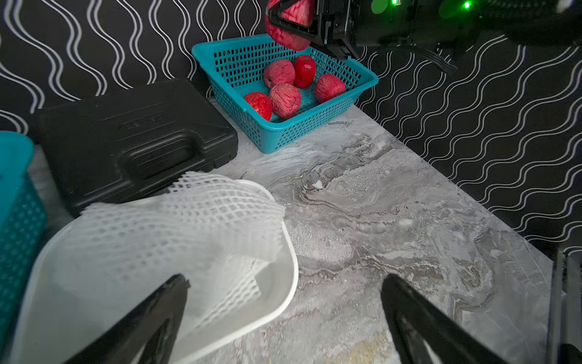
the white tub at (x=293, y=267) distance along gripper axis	10 cm
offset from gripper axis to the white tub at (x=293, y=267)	right 1 cm and down 11 cm
